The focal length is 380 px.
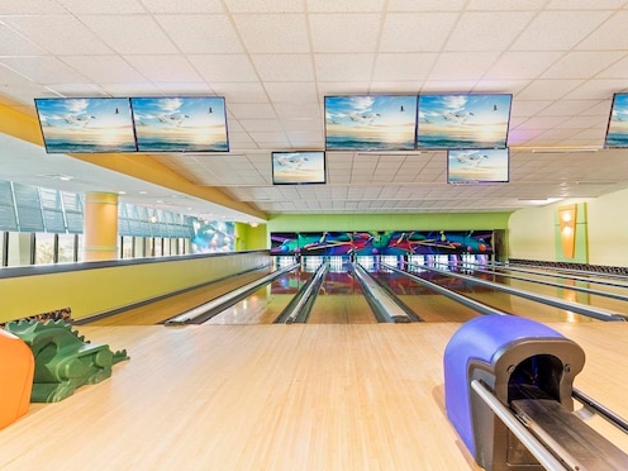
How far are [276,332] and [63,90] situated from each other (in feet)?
10.6

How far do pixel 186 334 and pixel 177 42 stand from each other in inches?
116

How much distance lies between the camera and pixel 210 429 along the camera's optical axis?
6.78 ft

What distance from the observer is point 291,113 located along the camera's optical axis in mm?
4296

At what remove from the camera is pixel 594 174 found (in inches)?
293

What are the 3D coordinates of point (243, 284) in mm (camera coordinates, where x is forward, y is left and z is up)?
(10051, 1808, -1276)

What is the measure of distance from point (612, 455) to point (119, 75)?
4147mm

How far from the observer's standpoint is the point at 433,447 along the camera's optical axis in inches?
70.5

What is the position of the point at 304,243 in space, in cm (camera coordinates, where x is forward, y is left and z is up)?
(1768, 40, -39)

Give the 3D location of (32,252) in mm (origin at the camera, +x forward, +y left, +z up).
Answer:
(10499, 7373, -459)

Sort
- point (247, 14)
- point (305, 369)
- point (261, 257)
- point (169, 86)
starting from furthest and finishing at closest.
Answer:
point (261, 257), point (169, 86), point (305, 369), point (247, 14)

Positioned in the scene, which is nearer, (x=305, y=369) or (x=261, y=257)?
(x=305, y=369)

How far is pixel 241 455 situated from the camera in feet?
5.92

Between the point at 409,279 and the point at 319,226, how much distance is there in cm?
676

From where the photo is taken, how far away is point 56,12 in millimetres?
2573

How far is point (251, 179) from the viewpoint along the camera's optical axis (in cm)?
809

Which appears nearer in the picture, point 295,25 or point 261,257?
point 295,25

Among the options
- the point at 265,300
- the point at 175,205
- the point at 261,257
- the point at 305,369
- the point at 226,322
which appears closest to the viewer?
the point at 305,369

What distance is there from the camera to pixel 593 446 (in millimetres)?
1293

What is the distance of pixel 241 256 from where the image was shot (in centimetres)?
1340

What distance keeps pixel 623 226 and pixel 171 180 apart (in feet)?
36.2

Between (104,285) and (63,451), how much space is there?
419 centimetres

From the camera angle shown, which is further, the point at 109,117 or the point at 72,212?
the point at 72,212
